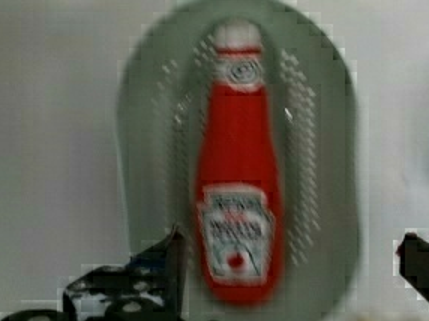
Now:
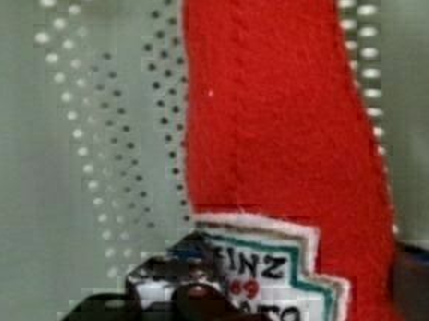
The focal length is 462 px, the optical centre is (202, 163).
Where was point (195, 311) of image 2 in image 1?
on the gripper
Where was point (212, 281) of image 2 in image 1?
on the gripper
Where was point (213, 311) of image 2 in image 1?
on the gripper
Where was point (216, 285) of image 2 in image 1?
on the gripper
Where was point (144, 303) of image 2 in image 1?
on the gripper
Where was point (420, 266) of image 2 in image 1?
on the gripper
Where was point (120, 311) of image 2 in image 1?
on the gripper
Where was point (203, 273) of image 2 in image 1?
on the gripper
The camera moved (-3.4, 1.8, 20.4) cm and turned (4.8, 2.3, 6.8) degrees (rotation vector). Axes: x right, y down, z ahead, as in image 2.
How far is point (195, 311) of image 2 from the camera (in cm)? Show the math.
In image 1: it moves with the camera, so can't triangulate
Estimated depth: about 10.2 cm
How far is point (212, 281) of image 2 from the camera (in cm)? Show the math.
In image 1: it moves with the camera, so can't triangulate
Estimated depth: about 11.6 cm
